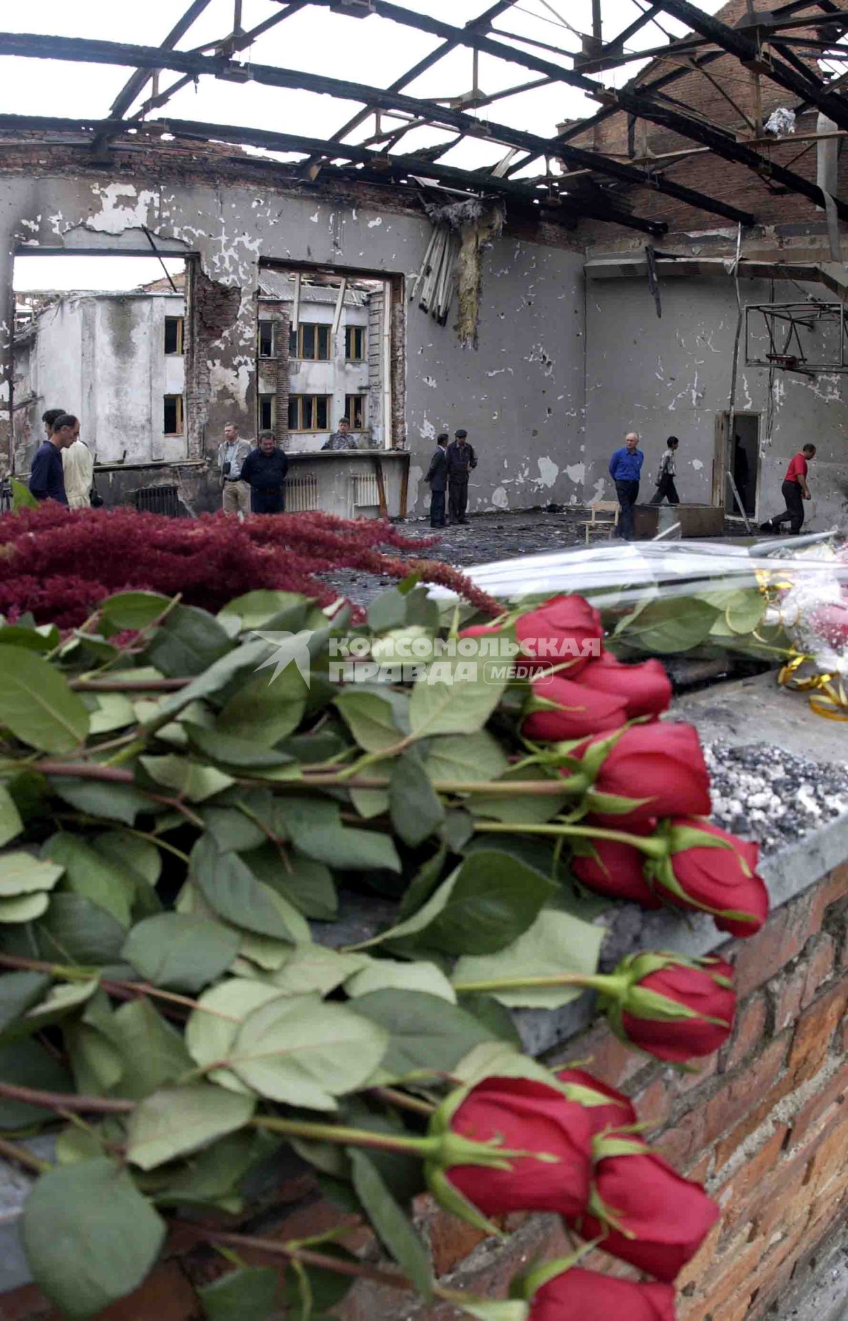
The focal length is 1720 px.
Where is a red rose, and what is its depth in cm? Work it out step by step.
Location: (524, 1134)
Opposite edges: (471, 1090), (580, 1210)
Span in pixels = sqrt((580 - 471)^2 + (1210 - 1090)^2) = 162 px
Physical span ≈ 6.4 cm
Depth = focal length * physical span / span in pixels = 1720 * 6.4 / 162 = 68.0 cm
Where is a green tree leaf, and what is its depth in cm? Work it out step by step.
Location: (307, 1052)
Opposite edges: (228, 1055), (385, 1050)
Span in pixels = sqrt((385 - 228)^2 + (1055 - 1050)^2) = 157 px
Physical span ≈ 6.2 cm
Depth = focal length * physical span / span in pixels = 1720 * 6.2 / 157 = 67.9 cm
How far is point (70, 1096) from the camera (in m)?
0.68
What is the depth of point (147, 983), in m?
0.69
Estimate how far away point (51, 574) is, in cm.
74.7
